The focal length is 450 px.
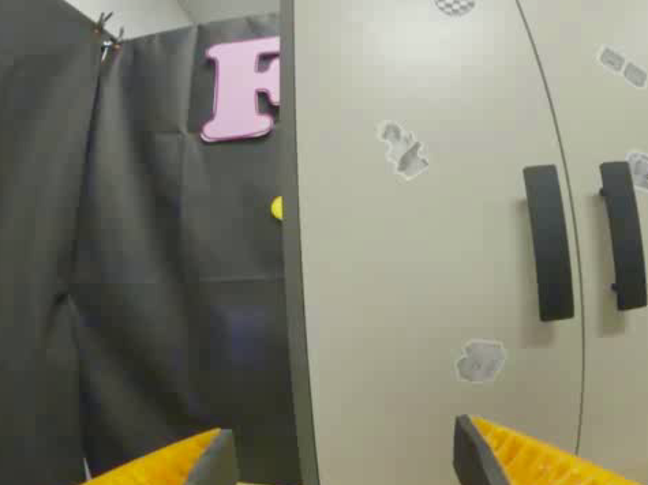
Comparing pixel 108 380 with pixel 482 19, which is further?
pixel 108 380

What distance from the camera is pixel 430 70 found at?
40.3cm

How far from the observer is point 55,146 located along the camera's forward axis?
0.919 m

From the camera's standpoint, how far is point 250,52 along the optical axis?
3.510 feet

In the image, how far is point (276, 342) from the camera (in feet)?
3.066

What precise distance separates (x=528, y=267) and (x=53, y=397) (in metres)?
0.983

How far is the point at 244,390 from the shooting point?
0.932 m

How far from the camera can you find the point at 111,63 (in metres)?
1.096

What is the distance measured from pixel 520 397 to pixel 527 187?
0.215m

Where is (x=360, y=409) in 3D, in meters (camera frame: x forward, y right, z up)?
(0.381, 0.033, -0.178)

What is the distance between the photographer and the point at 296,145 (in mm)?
420

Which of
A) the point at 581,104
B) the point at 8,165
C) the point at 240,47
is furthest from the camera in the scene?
the point at 240,47

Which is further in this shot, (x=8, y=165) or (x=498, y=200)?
(x=8, y=165)

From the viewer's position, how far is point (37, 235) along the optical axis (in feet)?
2.784

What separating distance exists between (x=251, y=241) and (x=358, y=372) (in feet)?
2.049

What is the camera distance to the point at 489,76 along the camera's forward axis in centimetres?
38.9

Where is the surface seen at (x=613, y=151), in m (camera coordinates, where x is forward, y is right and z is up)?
(0.333, 0.269, 0.091)

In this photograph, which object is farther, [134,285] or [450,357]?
[134,285]

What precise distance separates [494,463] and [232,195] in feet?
3.074

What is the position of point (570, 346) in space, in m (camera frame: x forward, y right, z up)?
(0.341, 0.222, -0.112)

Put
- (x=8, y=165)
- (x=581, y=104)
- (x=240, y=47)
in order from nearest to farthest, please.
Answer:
(x=581, y=104)
(x=8, y=165)
(x=240, y=47)

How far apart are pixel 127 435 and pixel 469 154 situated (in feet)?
3.383

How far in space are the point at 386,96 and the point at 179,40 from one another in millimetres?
971
